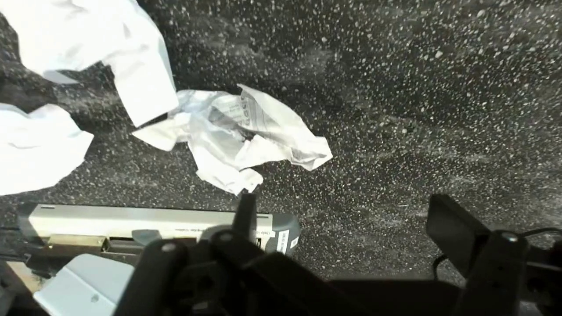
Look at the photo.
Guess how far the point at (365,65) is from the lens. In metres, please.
0.263 metres.

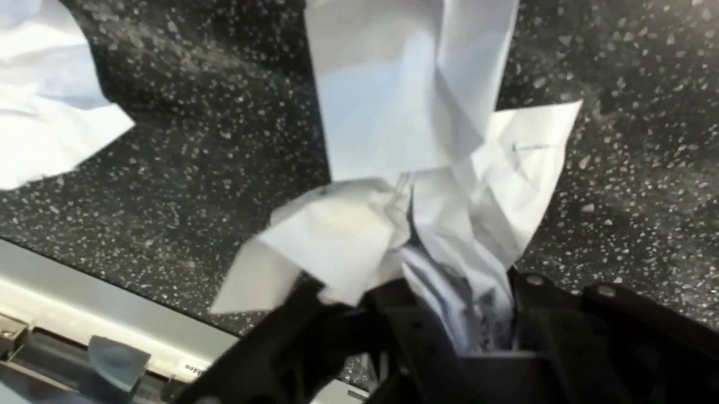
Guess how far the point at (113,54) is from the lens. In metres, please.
0.146 metres.

